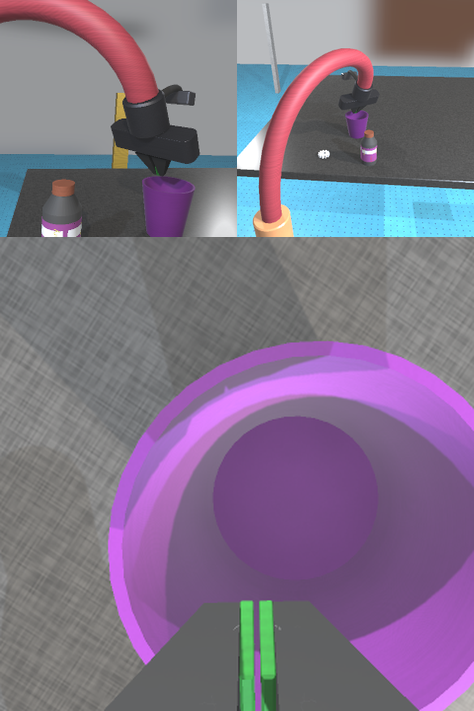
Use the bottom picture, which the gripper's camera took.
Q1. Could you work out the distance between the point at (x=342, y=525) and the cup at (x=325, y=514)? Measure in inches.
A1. 0.3

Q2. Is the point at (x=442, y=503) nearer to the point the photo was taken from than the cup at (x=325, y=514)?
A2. yes

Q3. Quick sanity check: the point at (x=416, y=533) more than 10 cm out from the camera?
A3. yes

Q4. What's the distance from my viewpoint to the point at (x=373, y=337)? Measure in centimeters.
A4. 21.7

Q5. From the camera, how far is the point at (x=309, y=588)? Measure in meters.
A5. 0.215

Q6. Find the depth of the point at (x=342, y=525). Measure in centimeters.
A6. 22.0

